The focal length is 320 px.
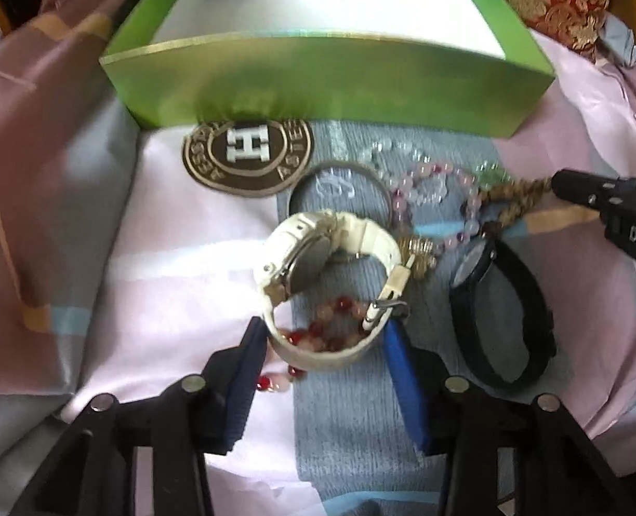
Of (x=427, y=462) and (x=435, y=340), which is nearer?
(x=427, y=462)

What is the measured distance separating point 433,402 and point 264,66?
16.9 centimetres

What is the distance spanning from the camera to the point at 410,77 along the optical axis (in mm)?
151

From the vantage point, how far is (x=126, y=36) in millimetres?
138

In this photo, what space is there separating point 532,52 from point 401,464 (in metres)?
0.26

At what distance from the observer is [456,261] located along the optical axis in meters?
0.16

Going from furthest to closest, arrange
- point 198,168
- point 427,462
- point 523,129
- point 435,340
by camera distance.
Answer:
point 523,129 > point 198,168 > point 435,340 > point 427,462

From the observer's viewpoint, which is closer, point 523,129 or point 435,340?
point 435,340

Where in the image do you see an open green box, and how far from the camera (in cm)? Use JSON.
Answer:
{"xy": [325, 90], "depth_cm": 16.5}

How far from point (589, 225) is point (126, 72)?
1.060 feet

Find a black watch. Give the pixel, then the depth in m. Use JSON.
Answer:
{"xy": [496, 308], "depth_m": 0.155}

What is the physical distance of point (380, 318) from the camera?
126 mm

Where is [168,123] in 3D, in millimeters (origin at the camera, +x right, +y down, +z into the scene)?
(-103, -90, 185)

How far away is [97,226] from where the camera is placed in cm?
15.4

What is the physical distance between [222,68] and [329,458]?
0.672 ft

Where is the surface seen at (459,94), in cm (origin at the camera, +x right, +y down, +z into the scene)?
(8.5, -9.7, 15.9)

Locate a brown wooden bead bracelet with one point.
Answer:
(512, 199)

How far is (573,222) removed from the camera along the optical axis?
0.17m

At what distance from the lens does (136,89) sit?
15.1 centimetres

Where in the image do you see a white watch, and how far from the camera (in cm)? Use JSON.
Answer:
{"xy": [325, 245], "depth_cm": 13.7}

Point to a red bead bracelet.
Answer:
[340,308]

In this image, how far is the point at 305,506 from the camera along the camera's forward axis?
160 millimetres
